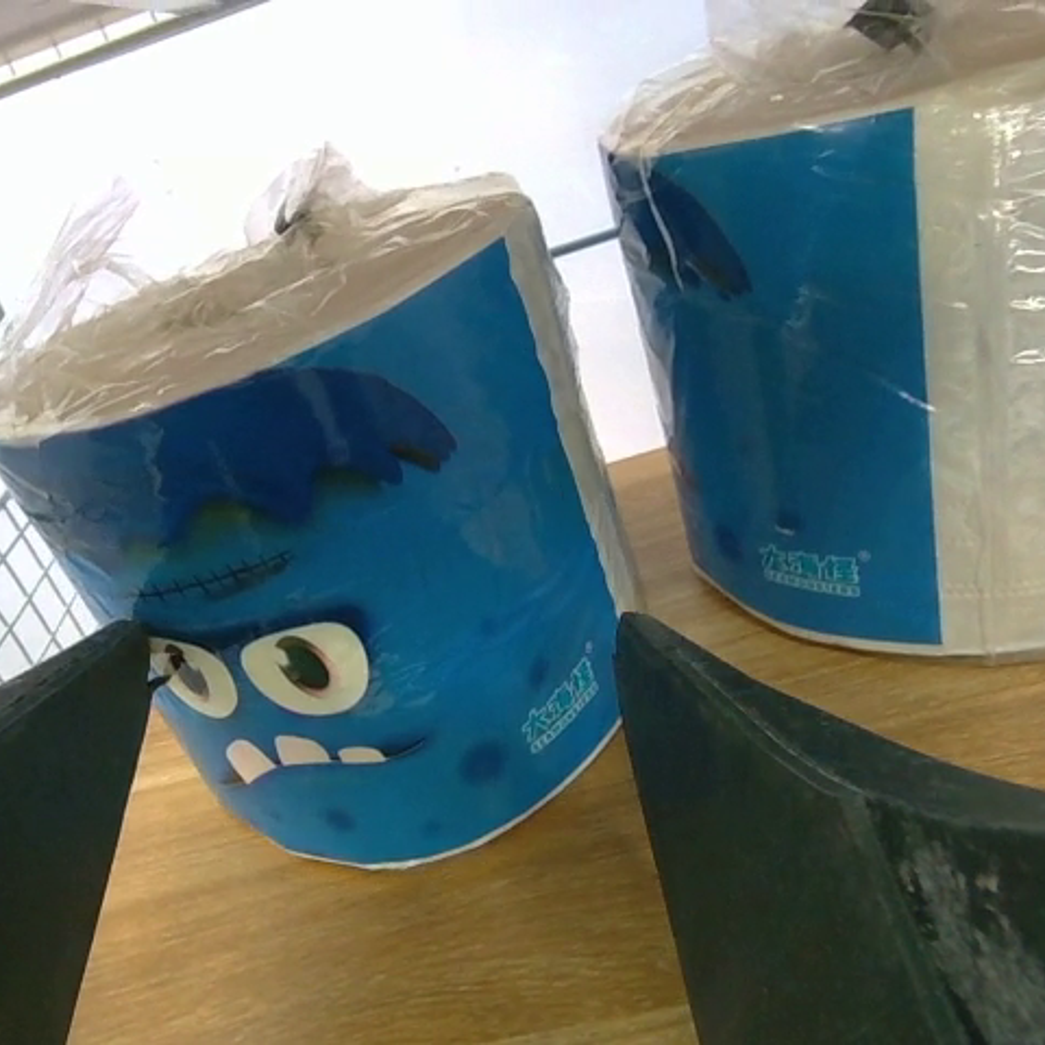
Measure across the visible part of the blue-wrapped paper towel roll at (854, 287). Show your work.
Actual span ≈ 10.2 cm
Edge pixels: (854, 72), (854, 645)
Apparent span = 645 - 72 = 573 px
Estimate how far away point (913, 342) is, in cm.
13.1
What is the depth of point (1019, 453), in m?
0.135
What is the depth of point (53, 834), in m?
0.110
